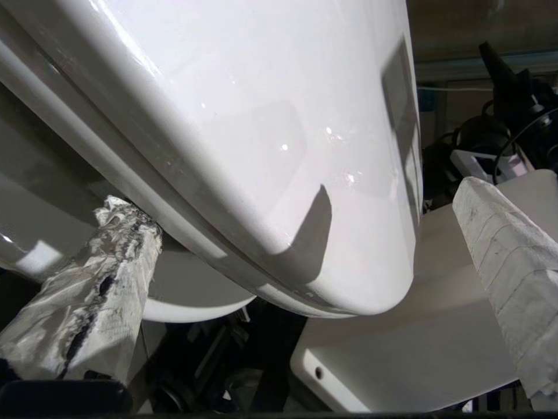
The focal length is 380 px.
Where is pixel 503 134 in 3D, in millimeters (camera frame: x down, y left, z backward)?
(-110, -329, -552)

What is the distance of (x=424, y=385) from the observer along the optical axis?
1.079ft

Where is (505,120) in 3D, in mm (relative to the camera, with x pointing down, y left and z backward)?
(-128, -326, -541)

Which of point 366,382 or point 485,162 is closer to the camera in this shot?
point 366,382

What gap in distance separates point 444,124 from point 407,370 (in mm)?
929

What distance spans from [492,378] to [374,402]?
0.376 feet

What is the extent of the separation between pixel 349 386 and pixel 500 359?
0.462 ft

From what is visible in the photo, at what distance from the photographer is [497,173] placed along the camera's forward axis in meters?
0.550

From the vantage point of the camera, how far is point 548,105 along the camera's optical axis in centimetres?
50.6

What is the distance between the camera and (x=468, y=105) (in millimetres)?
1024

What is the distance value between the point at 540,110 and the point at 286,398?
492mm

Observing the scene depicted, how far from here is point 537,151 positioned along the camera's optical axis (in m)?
0.525

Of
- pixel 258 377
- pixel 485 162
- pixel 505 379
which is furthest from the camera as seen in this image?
pixel 485 162

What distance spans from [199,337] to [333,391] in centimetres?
25.5

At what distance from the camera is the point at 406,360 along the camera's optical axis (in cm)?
32.4

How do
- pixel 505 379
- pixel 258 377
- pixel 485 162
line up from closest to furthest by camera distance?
pixel 505 379 < pixel 258 377 < pixel 485 162

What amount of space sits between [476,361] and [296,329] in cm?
18.1

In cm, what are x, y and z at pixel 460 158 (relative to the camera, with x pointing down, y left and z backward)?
(-7.9, -28.1, -58.2)

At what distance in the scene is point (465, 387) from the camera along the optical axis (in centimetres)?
31.3

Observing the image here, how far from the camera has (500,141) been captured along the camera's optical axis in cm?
55.0

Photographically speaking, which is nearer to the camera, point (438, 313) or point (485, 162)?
point (438, 313)

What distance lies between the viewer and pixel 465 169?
585 mm
